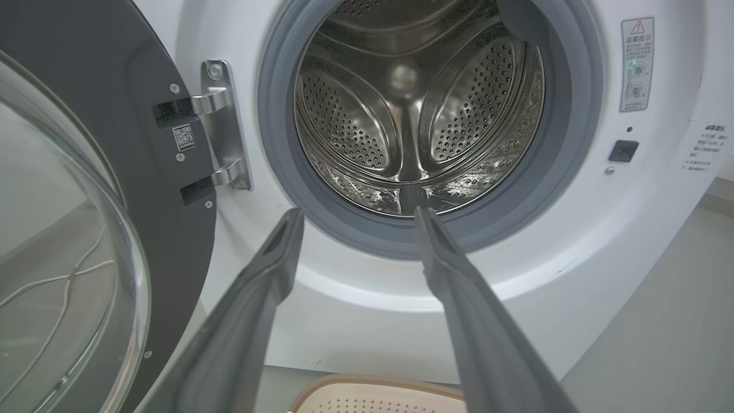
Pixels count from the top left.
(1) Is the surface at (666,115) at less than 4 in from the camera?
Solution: no
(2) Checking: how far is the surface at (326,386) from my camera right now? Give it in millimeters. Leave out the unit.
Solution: 402
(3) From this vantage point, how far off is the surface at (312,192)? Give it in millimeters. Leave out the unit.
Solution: 346
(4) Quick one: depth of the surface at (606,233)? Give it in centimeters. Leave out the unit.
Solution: 31
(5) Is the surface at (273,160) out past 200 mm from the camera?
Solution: yes
